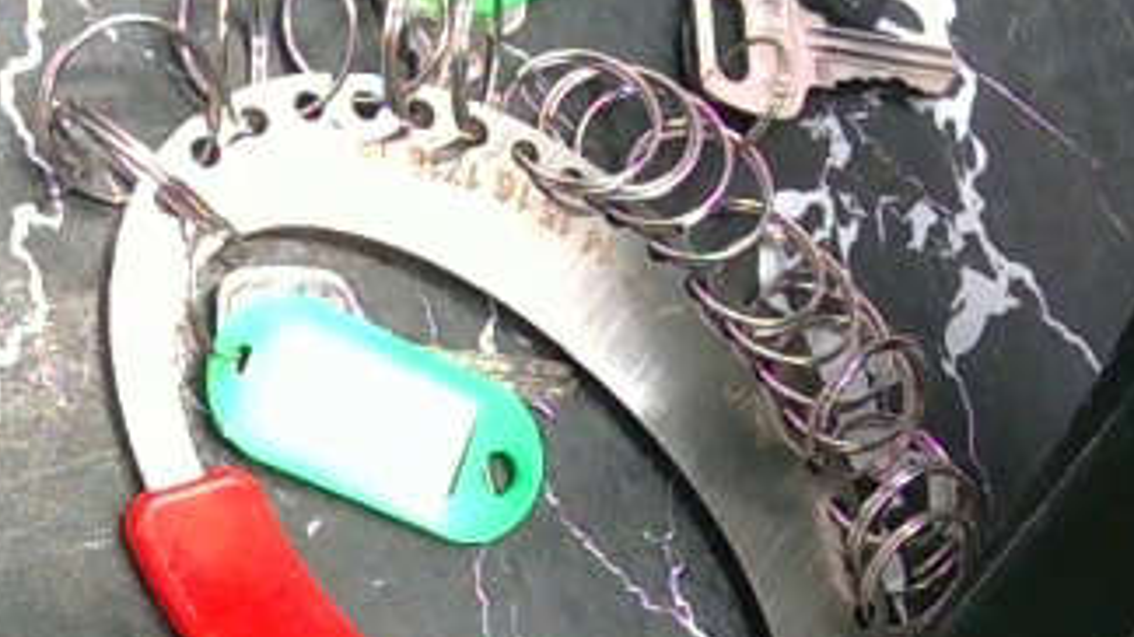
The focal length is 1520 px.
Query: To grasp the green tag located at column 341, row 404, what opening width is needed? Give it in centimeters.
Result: 2.2 cm.
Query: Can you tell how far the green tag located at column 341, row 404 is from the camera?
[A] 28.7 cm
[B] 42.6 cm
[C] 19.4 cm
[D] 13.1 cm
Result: [C] 19.4 cm
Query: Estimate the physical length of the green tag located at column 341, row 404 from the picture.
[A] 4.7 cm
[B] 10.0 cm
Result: [A] 4.7 cm
